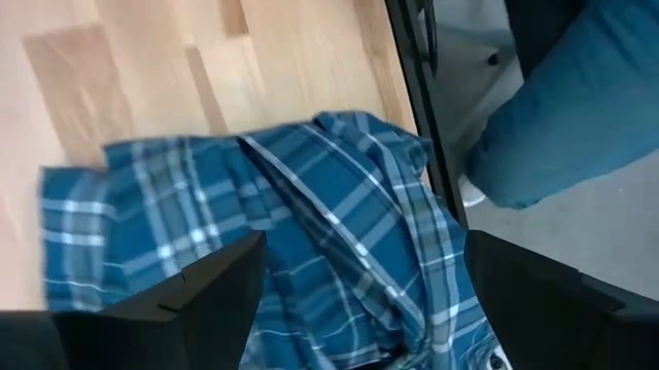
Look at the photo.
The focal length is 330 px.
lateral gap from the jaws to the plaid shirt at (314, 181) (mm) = 18 left
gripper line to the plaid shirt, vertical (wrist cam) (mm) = 7 up
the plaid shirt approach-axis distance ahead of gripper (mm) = 45
